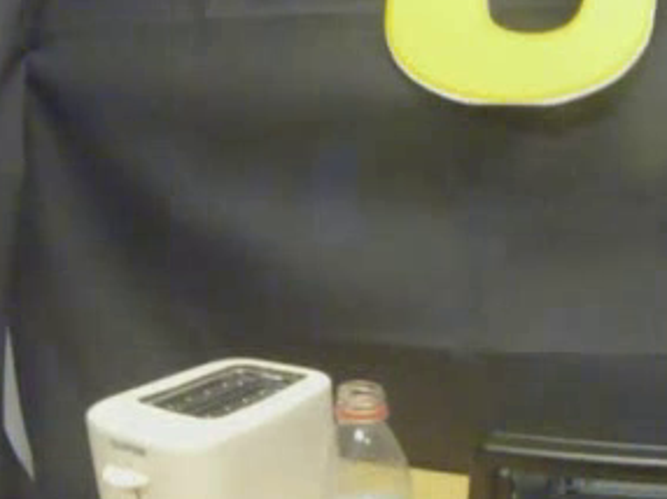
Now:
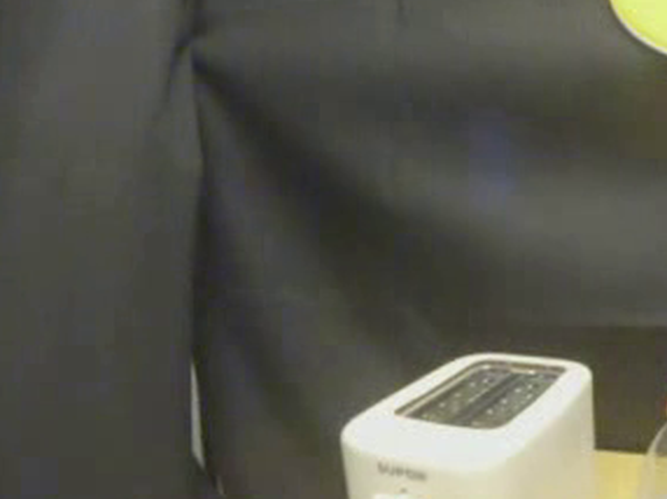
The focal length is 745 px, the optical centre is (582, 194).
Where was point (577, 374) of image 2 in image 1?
[314, 381]
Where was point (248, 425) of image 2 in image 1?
[57, 413]
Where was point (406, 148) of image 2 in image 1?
[199, 165]
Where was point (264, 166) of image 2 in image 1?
[79, 175]
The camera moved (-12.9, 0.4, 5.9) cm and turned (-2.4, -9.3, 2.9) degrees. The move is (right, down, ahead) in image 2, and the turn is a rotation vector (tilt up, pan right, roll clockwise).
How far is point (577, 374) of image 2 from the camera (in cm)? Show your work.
Same point in image 1: (314, 381)
Lens distortion: too large to triangulate
Estimated depth ≈ 62.0 cm
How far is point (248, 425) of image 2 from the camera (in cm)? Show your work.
Same point in image 1: (57, 413)
Lens distortion: too large to triangulate
Estimated depth ≈ 87.0 cm
